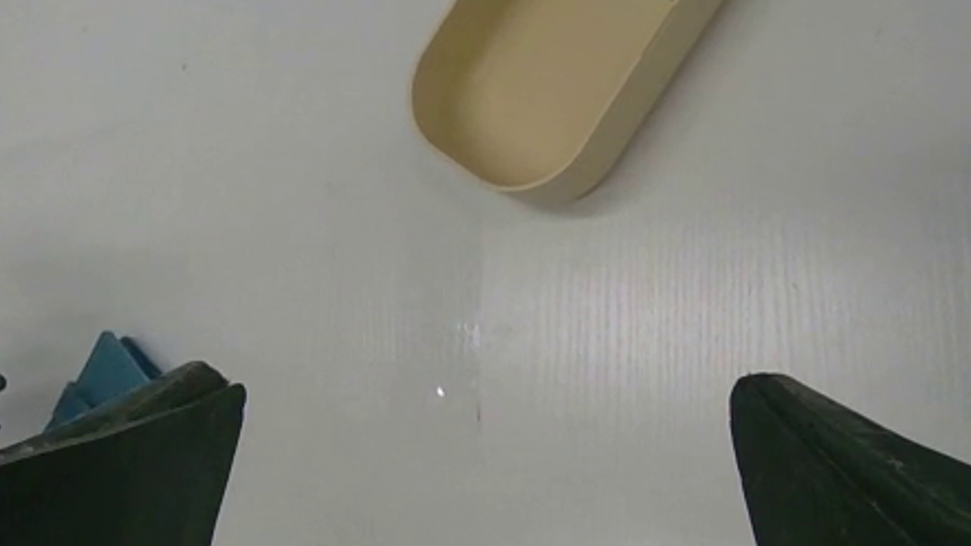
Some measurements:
With respect to the fingers, the tan oval dish seen at x=553, y=53 is located on the right.
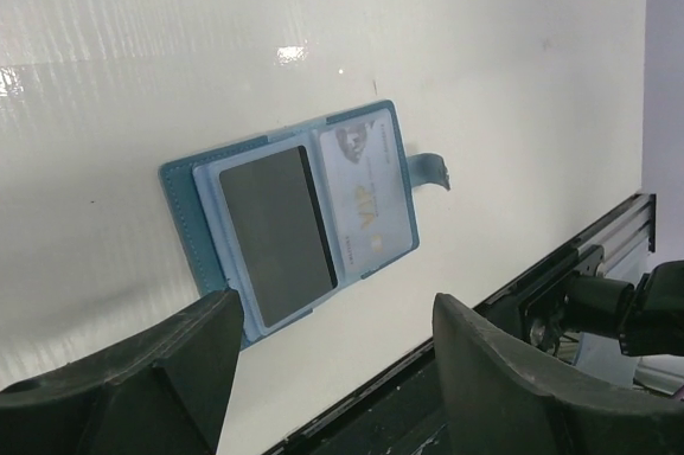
With respect to the fingers, the blue card holder seen at x=364, y=177 is located on the right.
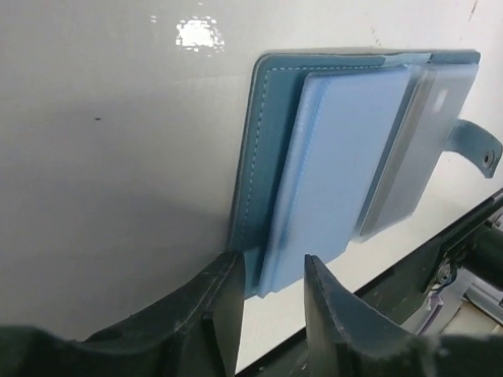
With respect to the fingers, the small blue soft bifold wallet seen at x=335, y=124 is located on the right.
